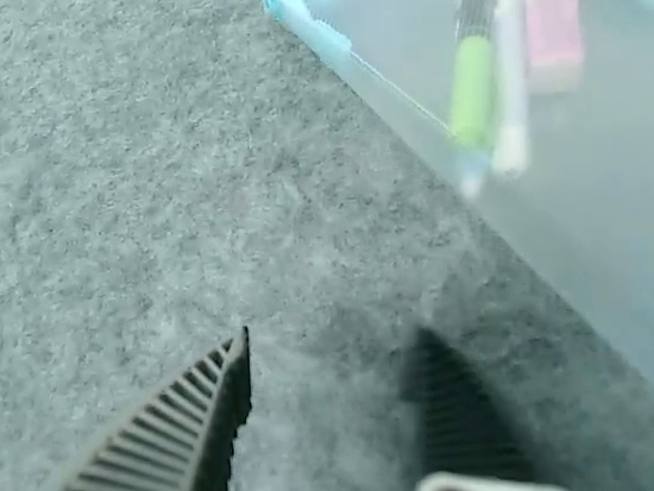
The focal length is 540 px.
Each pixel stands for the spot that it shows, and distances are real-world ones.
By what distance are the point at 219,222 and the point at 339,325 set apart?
57 millimetres

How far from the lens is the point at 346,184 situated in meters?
0.177

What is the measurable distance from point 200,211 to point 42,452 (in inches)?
3.71

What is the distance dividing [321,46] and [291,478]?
0.149 meters

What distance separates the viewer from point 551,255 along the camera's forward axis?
0.151m

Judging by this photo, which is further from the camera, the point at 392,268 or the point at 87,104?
the point at 87,104

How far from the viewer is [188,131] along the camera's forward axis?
203 millimetres

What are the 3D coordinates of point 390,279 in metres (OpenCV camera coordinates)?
(0.019, 0.010, 0.162)

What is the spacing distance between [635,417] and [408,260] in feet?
0.227

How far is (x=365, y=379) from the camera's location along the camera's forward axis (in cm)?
15.3

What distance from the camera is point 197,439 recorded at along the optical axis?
3.59 inches

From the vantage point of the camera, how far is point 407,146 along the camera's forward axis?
178 mm

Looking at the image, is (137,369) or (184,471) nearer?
(184,471)

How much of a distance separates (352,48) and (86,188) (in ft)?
0.375

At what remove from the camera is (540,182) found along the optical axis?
15.5cm

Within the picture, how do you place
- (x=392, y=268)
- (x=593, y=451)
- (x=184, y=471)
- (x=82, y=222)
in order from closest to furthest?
(x=184, y=471) < (x=593, y=451) < (x=392, y=268) < (x=82, y=222)

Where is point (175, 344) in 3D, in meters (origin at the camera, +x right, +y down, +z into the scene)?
(-0.049, 0.032, 0.172)

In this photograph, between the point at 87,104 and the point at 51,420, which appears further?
the point at 87,104

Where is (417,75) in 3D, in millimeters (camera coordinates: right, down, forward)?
(31, -58, 186)

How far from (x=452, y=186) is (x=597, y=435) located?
0.257ft

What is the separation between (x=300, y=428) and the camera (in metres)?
0.152

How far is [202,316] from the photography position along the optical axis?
0.173 m

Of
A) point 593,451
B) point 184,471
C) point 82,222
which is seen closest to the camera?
point 184,471
